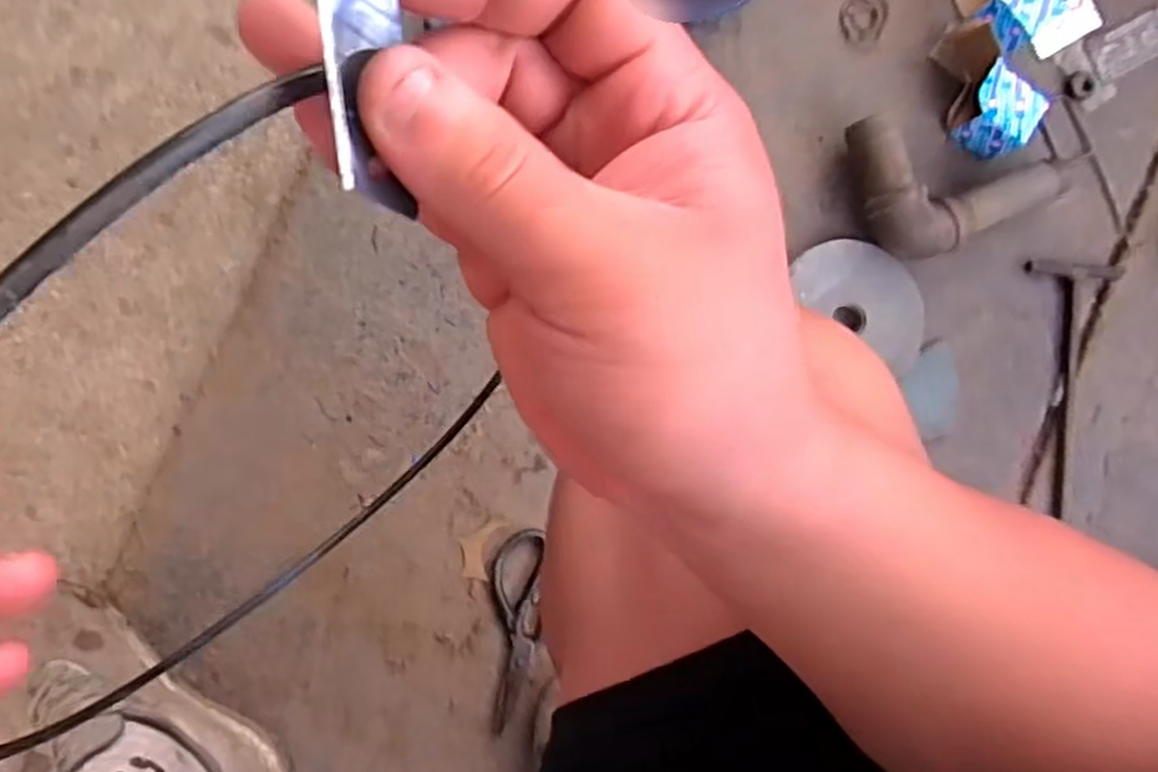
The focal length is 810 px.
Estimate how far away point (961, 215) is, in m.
0.79
